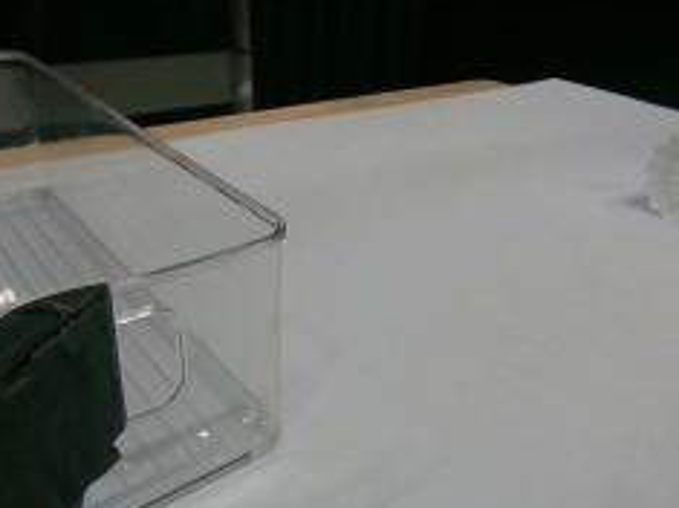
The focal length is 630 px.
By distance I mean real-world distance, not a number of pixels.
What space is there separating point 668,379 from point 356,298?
0.136m

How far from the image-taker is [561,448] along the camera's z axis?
209 millimetres

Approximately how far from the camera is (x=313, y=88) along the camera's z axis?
5.311 feet

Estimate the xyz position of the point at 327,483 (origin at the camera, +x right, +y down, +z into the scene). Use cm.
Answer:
(-0.3, 7.2, 19.3)

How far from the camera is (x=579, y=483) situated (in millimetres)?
196

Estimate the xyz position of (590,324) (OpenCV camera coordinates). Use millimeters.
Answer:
(114, 32, 278)

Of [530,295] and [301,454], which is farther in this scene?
[530,295]

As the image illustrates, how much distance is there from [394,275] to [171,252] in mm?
115

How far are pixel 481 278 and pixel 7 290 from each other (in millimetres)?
219

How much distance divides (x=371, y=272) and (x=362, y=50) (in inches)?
55.10

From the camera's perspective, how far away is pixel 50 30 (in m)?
1.425

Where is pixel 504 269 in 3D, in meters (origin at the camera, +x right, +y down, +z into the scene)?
(0.085, 0.008, 0.319)

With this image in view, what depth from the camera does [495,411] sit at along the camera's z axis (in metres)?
0.225

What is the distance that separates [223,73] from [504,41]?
636 millimetres

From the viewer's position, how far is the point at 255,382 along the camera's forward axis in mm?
186

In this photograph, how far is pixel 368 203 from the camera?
1.261 ft

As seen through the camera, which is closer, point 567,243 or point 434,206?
point 567,243

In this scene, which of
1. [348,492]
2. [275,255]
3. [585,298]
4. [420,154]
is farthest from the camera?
[420,154]

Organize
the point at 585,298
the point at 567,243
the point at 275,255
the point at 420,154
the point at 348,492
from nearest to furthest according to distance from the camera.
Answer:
the point at 275,255 < the point at 348,492 < the point at 585,298 < the point at 567,243 < the point at 420,154

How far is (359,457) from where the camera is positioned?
0.203 metres

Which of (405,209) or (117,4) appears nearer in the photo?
(405,209)

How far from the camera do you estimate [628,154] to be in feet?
1.622

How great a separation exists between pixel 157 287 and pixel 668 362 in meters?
0.212
